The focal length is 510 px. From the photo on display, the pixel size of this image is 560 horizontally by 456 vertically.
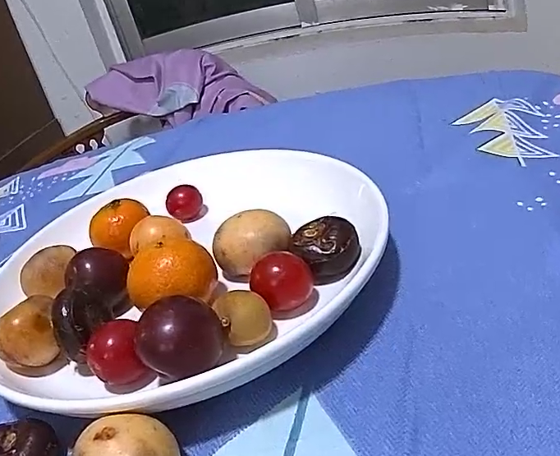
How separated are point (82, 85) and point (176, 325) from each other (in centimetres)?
144.3

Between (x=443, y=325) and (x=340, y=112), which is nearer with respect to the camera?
(x=443, y=325)

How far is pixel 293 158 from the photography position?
0.365 m

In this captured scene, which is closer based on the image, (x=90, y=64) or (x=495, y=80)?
(x=495, y=80)

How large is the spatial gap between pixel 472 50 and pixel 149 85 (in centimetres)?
83.3

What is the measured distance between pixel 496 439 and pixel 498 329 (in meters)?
0.066

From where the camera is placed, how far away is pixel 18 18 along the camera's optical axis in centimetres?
132.3

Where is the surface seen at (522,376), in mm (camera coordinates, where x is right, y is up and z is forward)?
(108, -58, 197)

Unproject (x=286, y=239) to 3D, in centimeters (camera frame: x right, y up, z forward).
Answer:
(0.3, -0.6, 27.9)

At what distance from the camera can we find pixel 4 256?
0.440m

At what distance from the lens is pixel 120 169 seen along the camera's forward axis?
1.755 ft

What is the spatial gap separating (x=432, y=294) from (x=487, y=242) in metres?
0.061

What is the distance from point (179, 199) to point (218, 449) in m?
0.211

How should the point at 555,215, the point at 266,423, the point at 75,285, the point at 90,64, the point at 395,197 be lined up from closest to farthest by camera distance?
the point at 266,423 → the point at 75,285 → the point at 555,215 → the point at 395,197 → the point at 90,64

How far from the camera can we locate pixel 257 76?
1400 millimetres

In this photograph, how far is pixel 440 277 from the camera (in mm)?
269

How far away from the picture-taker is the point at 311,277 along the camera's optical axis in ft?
0.816

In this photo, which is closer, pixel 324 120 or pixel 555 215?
pixel 555 215

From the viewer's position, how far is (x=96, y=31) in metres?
1.376

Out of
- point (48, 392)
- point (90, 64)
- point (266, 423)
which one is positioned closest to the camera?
point (266, 423)

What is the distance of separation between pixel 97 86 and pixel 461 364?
3.846ft

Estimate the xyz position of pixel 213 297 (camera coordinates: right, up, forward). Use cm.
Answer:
(-3.6, -3.7, 26.8)

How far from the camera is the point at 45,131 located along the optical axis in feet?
4.652
